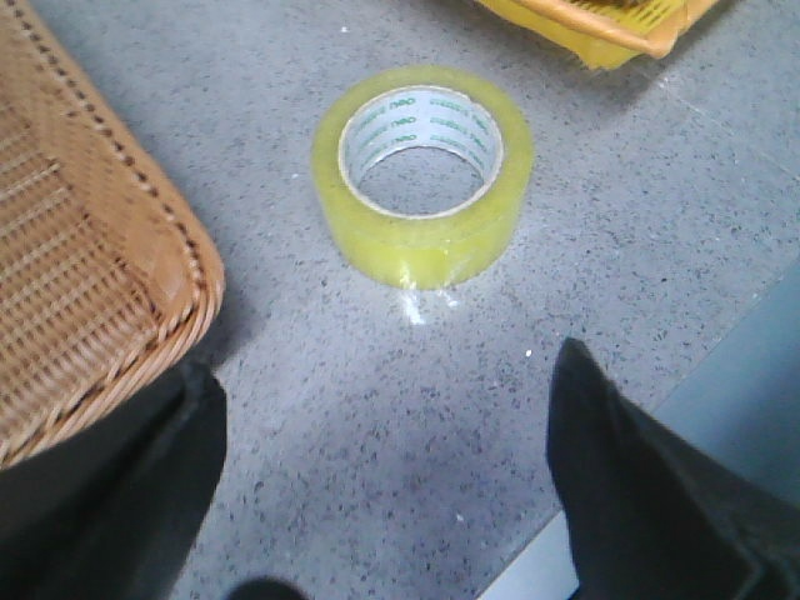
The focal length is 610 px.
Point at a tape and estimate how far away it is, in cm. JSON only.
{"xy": [409, 106], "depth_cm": 33.4}
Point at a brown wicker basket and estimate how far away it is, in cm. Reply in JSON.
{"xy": [113, 281], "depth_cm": 32.0}
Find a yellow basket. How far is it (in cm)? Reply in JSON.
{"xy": [606, 34], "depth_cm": 29.9}
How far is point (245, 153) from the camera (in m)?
0.37
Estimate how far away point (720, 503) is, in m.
0.07
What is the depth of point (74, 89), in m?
0.31
